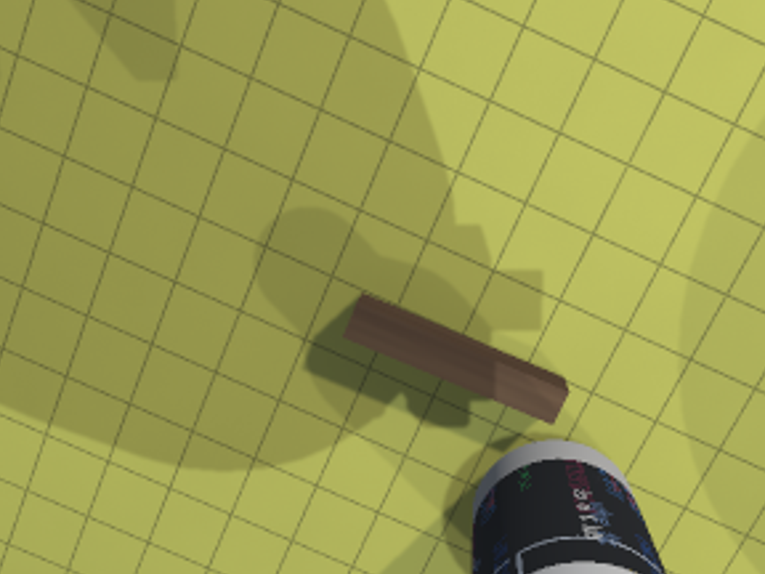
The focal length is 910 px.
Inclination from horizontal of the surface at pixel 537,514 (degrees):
90
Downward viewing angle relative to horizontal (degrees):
78
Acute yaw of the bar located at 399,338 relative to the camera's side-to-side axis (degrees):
22
